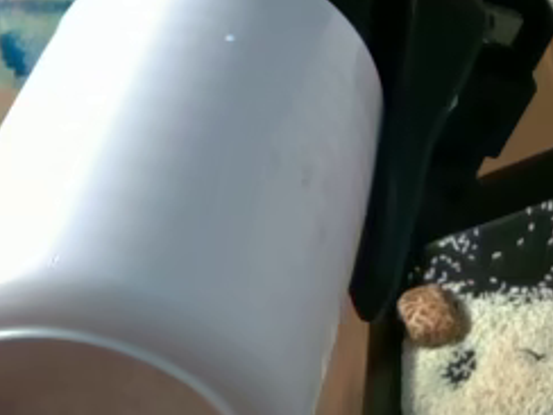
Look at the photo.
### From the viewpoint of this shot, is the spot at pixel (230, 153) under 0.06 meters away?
No.

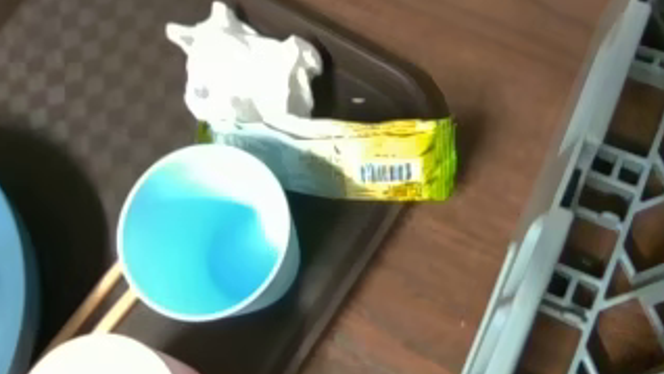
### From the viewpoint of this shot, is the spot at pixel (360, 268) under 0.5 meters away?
Yes.

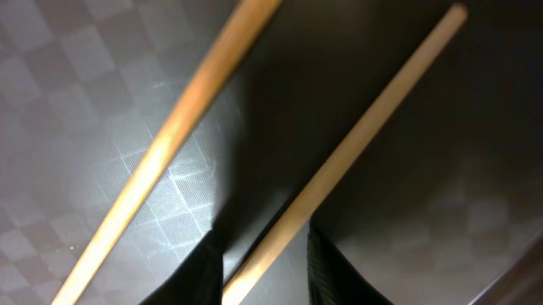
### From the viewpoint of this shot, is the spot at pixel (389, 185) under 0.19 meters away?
Yes.

